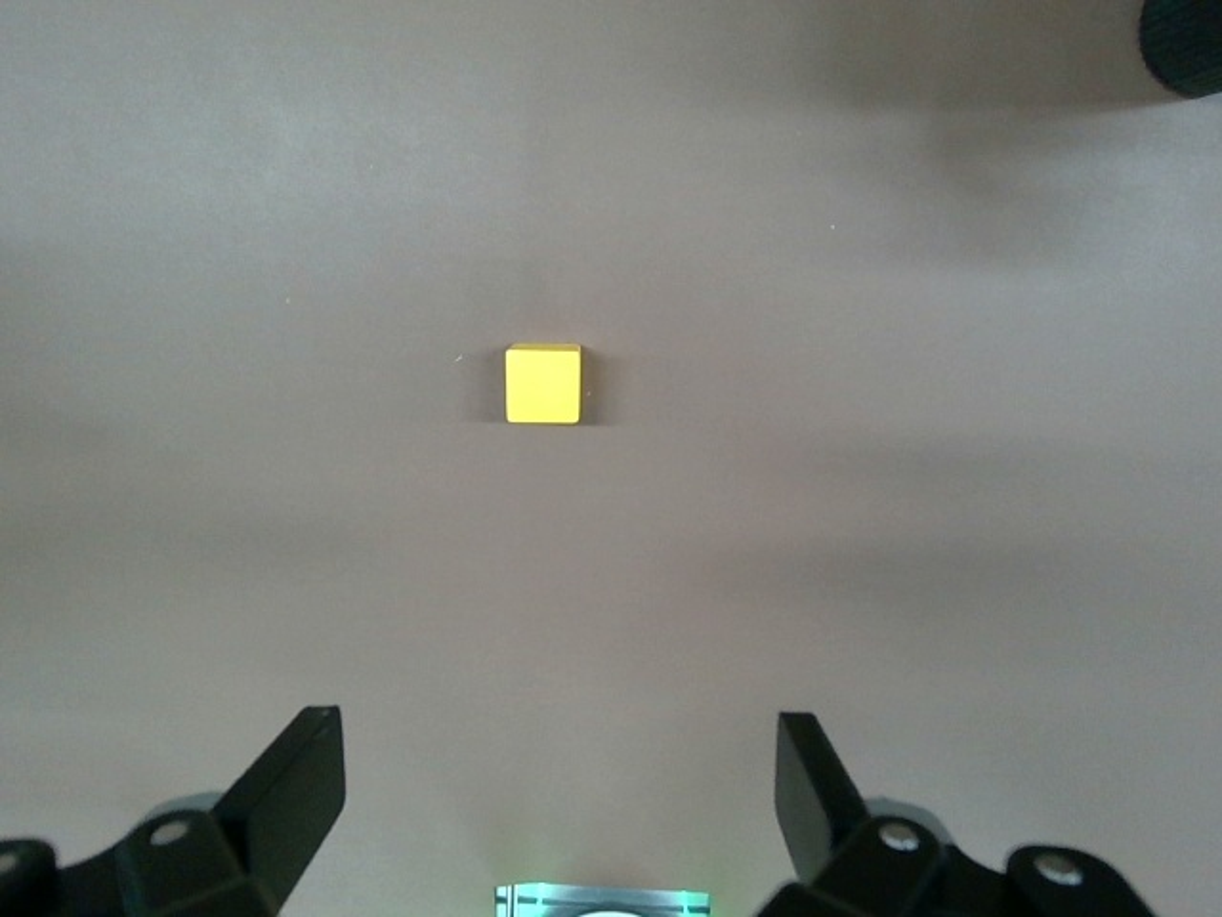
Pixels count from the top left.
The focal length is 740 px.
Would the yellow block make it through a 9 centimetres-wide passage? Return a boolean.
true

